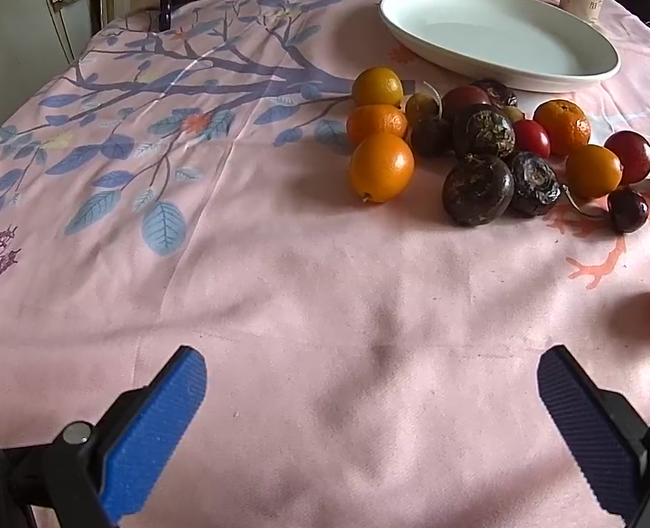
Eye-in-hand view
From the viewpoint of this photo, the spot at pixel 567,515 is 12 cm away.
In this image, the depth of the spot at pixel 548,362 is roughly 10 cm.
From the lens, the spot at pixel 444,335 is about 18 cm away.
